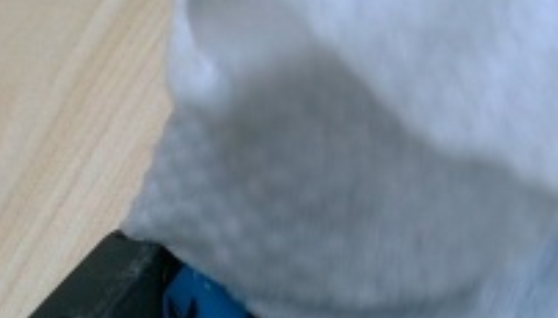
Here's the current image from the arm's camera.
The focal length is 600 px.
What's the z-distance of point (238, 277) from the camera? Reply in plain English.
Point (238, 277) appears at a camera distance of 6.9 centimeters.
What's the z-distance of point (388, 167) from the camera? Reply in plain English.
Point (388, 167) appears at a camera distance of 6.1 centimeters.
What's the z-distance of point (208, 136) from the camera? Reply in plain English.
Point (208, 136) appears at a camera distance of 6.3 centimeters.
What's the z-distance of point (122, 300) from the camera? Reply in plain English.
Point (122, 300) appears at a camera distance of 7.2 centimeters.
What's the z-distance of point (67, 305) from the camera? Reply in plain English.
Point (67, 305) appears at a camera distance of 7.0 centimeters.
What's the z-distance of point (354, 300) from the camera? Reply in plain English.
Point (354, 300) appears at a camera distance of 6.1 centimeters.
